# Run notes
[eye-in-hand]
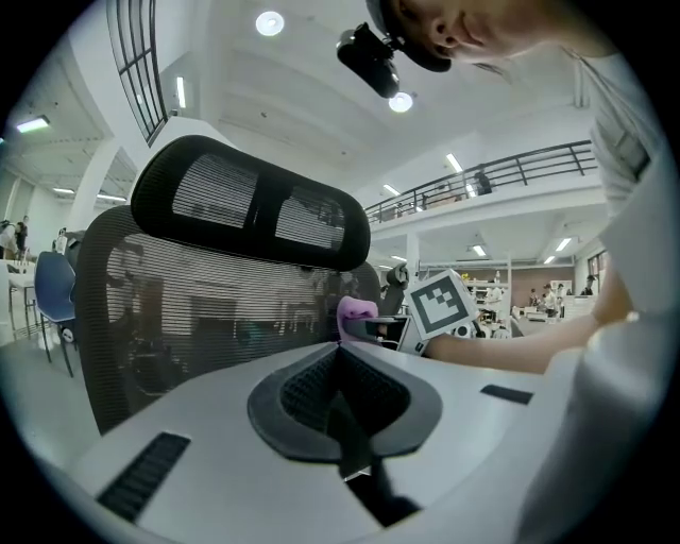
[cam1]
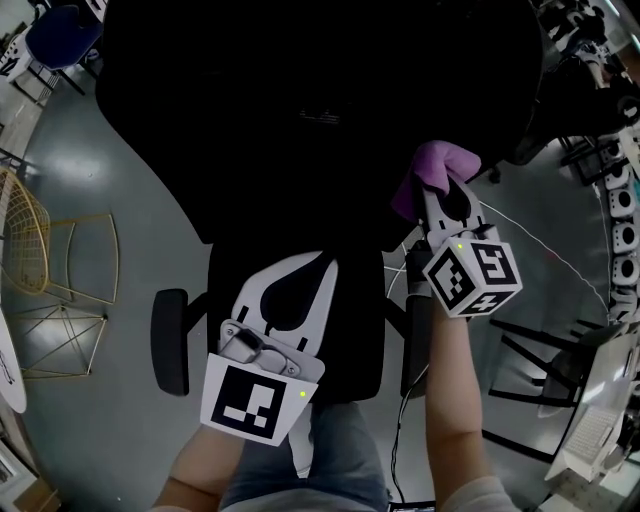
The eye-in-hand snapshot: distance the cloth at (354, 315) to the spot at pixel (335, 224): 15.5 centimetres
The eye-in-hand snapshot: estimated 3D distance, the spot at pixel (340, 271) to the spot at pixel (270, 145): 703.9 centimetres
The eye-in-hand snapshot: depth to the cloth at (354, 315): 25.3 centimetres
